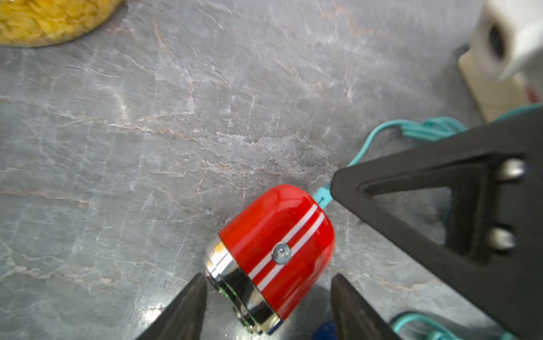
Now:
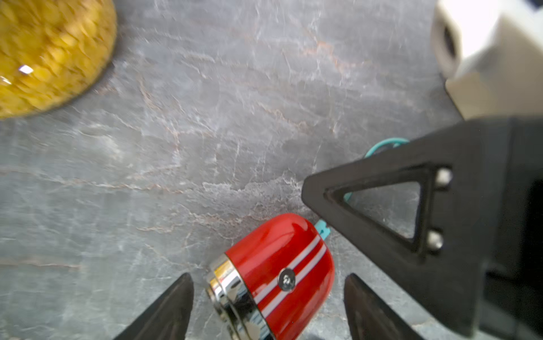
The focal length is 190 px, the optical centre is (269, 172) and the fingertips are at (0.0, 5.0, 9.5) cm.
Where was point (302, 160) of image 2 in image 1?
[316, 120]
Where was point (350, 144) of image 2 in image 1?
[364, 110]
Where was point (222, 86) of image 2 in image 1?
[239, 39]
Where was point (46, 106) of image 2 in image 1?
[57, 35]
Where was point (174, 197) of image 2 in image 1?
[187, 144]
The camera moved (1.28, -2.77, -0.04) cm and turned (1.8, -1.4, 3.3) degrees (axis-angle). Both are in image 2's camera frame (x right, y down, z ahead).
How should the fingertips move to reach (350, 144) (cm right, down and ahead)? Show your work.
Match in image 1: (364, 110)
Lens distortion: small
Corrected for the turn = (364, 110) rotated by (-1.8, 1.4, -3.3) degrees = (365, 110)
Disparity in y = 110 − 144 = -34 px
Pixels from centre = 110 − 172 = -62 px
Depth = (focal length × move down − pixels from centre × move ahead) / disparity = (190 × (-2.77) − (-62) × (-0.04)) / (-34) = (-526.3 − 2.48) / (-34) = -528.78 / (-34) = 15.6 cm
Right of the camera ≈ 6.6 cm
Down from the camera ≈ -2.1 cm
From the fingertips = (right, down, depth) − fingertips = (6.6, -2.1, 15.6) − (0.0, 5.0, 9.5) = (6.6, -7.1, 6.1) cm
Between the fingers? no
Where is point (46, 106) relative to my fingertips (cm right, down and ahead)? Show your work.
Match in image 1: (57, 35)
Lens distortion: small, but non-square pixels can throw off triangulation
Depth ≈ 12.3 cm
Right of the camera ≈ -14.5 cm
Down from the camera ≈ -4.0 cm
From the fingertips = (right, down, depth) − fingertips = (-14.5, -4.0, 12.3) − (0.0, 5.0, 9.5) = (-14.5, -9.0, 2.8) cm
Between the fingers? no
